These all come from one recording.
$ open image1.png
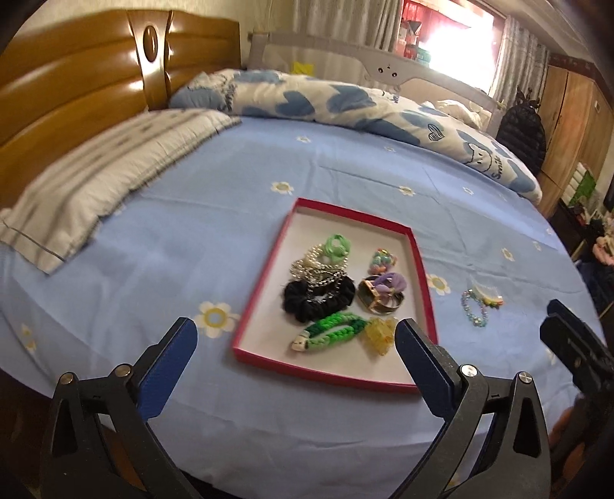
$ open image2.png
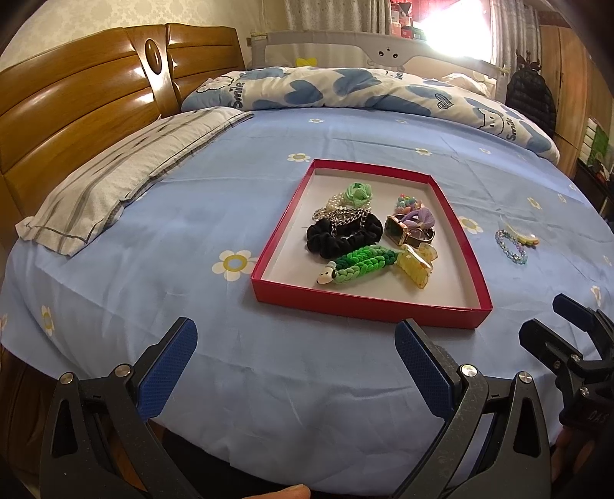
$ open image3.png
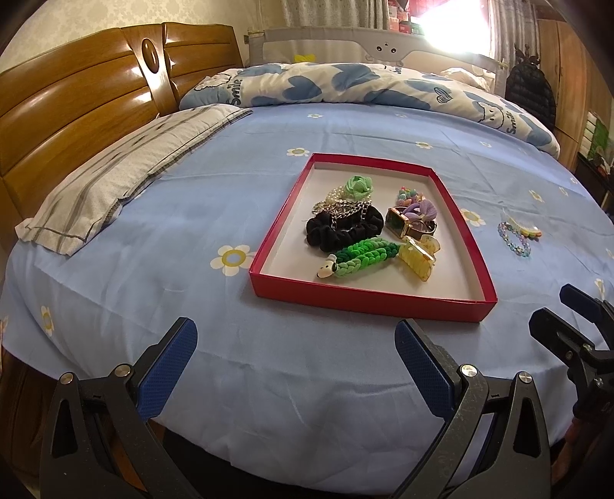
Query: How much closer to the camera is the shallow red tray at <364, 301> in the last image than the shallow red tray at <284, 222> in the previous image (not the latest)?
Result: 8.9 centimetres
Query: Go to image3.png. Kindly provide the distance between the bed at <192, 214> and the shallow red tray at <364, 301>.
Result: Around 25.5 centimetres
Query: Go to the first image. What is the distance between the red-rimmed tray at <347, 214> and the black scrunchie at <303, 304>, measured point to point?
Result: Around 21.0 centimetres
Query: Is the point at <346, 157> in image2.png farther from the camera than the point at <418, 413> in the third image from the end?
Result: Yes
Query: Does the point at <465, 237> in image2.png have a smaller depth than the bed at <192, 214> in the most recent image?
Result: Yes
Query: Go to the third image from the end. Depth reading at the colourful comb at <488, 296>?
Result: Around 31.6 centimetres
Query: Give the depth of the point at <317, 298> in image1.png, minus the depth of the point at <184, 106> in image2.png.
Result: -48.0 centimetres
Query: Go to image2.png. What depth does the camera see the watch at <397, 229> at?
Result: Around 25.2 centimetres
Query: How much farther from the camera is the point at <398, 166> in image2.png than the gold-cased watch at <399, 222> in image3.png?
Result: 17.9 centimetres
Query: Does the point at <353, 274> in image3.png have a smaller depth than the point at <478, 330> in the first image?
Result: Yes
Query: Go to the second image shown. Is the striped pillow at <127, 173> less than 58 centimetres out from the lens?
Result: Yes
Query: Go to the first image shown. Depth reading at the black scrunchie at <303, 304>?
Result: Around 25.0 centimetres
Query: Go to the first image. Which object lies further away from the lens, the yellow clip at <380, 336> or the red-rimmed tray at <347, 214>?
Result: The red-rimmed tray
